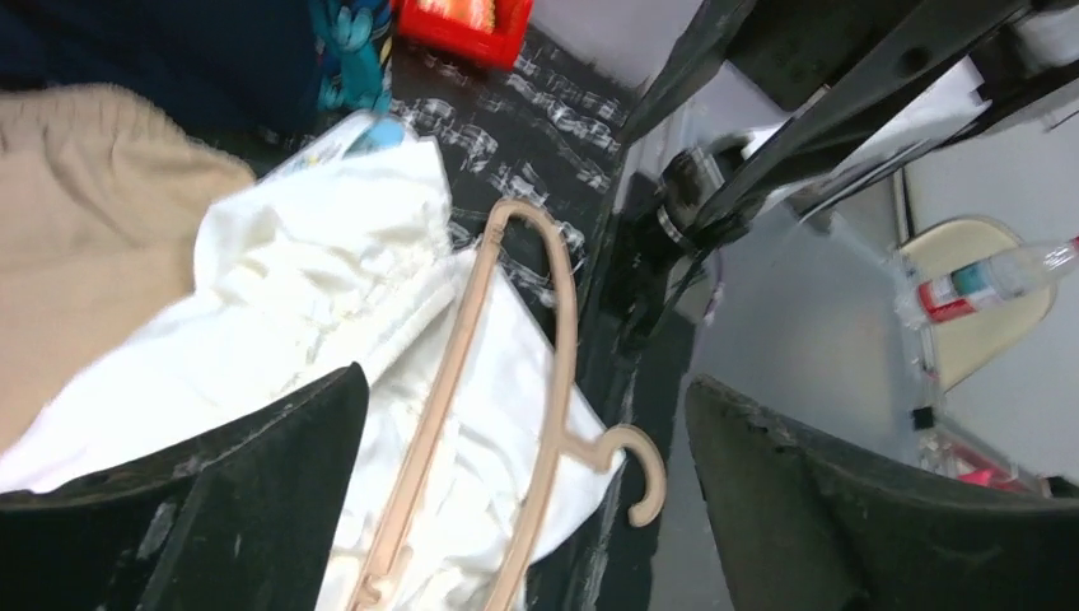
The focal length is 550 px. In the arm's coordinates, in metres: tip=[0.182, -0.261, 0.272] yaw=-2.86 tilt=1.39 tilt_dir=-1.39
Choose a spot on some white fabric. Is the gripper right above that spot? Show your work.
White fabric: at (331, 276)
Going straight down, the gripper lands at: (330, 501)
Offset right in the image ≈ -0.035 m
Offset up in the image ≈ 0.109 m
Image right, in the arm's axes = (cos(yaw), sin(yaw)) = (cos(-2.86), sin(-2.86)) = (-0.961, -0.278)
Image up, in the arm's axes = (-sin(yaw), cos(yaw)) = (0.278, -0.961)
Move = offset right × image right + offset up × image up = -0.035 × (-0.961, -0.278) + 0.109 × (0.278, -0.961) = (0.064, -0.095) m
Target = tip + move = (0.182, -0.261) + (0.064, -0.095) = (0.246, -0.356) m
Length of the move = √(0.064² + (-0.095)²) = 0.115 m
Lined up (within 0.02 m)? 0.115 ≥ 0.02, so no
